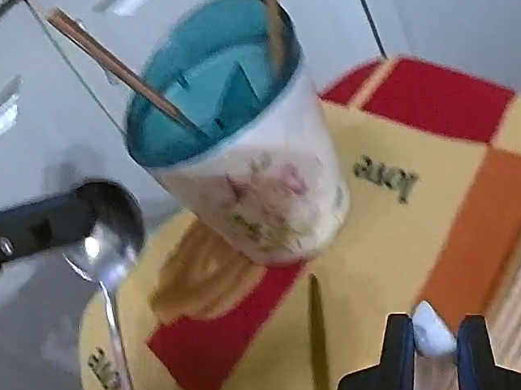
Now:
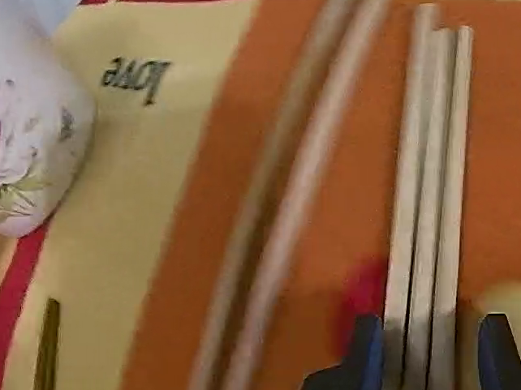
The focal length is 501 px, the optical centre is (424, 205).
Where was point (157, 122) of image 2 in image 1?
[404, 216]
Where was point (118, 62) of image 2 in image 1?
[367, 160]
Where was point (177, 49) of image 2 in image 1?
[421, 166]
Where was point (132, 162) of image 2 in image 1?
[389, 239]
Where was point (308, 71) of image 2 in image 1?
out of view
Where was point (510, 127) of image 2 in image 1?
out of view
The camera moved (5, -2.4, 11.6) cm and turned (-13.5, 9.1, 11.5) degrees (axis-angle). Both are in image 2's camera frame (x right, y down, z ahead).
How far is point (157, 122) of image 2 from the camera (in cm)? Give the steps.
Match in image 1: (404, 216)
Lens distortion: too large to triangulate
Depth ≈ 19.1 cm
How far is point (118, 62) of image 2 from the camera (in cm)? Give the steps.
Match in image 1: (367, 160)
Lens distortion: too large to triangulate
Depth ≈ 22.0 cm
